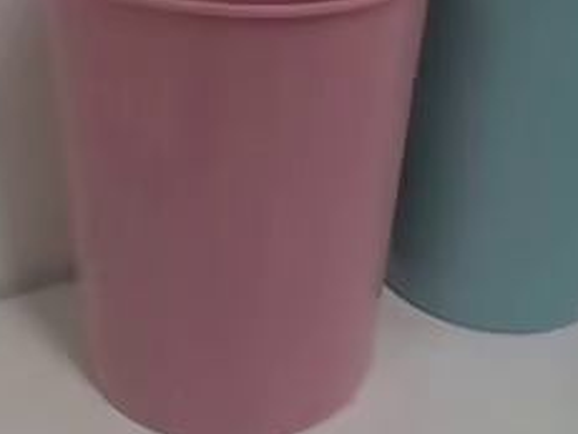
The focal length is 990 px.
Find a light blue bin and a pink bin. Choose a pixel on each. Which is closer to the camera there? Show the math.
Light blue bin: at (556, 33), depth ≈ 45.4 cm
Pink bin: at (237, 106), depth ≈ 36.8 cm
Depths: 36.8 < 45.4
Closer to the camera: pink bin
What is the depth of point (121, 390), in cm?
47.8
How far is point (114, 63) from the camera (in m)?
0.367
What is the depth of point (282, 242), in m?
0.413
